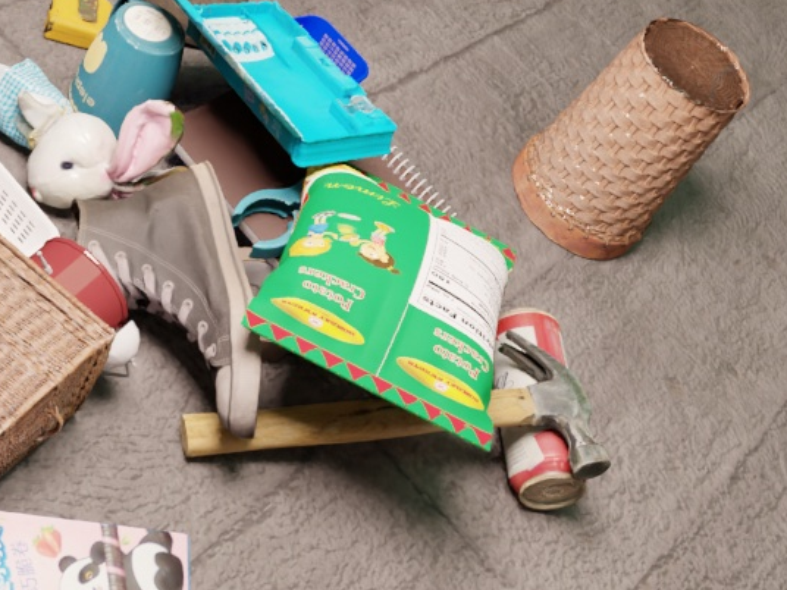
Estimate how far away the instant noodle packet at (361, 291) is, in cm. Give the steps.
Edges: (248, 303), (495, 427)
Physical size ~ 21.2 cm
Apparent size = sqrt((495 - 248)**2 + (427 - 303)**2) = 276 px
Focal length ~ 1350 px
Distance from the camera = focal length * physical size / apparent size = 1350 * 21.2 / 276 = 103.7 cm
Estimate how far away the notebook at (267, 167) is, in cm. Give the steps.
Edges: (187, 113), (440, 198)
Physical size ~ 23.2 cm
Apparent size = sqrt((440 - 187)**2 + (198 - 113)**2) = 267 px
Distance from the camera = focal length * physical size / apparent size = 1350 * 23.2 / 267 = 117.3 cm
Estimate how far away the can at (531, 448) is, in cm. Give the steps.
Edges: (518, 309), (550, 511)
Physical size ~ 17.5 cm
Apparent size = sqrt((550 - 518)**2 + (511 - 309)**2) = 205 px
Distance from the camera = focal length * physical size / apparent size = 1350 * 17.5 / 205 = 115.2 cm
